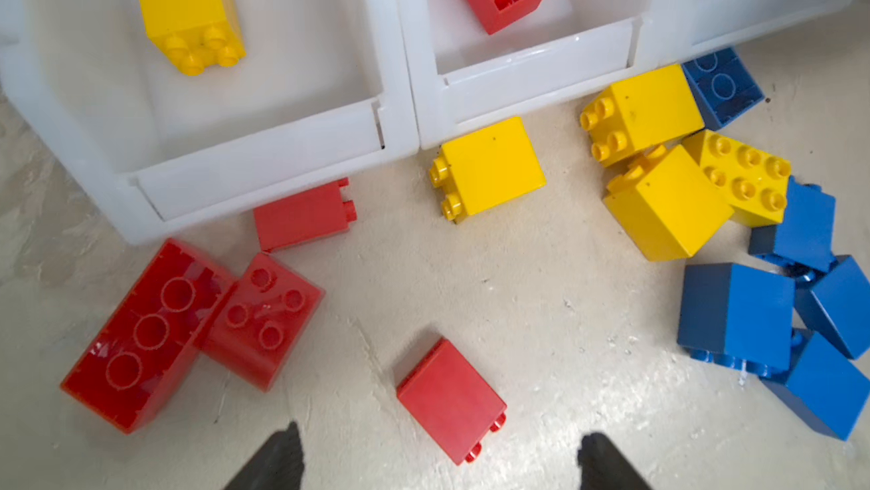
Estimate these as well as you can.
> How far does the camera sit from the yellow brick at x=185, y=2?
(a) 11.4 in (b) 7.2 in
b
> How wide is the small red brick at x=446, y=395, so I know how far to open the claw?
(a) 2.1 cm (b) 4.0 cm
b
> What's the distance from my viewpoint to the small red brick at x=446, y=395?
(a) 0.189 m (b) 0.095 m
a
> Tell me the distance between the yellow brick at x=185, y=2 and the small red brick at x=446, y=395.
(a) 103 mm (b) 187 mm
b
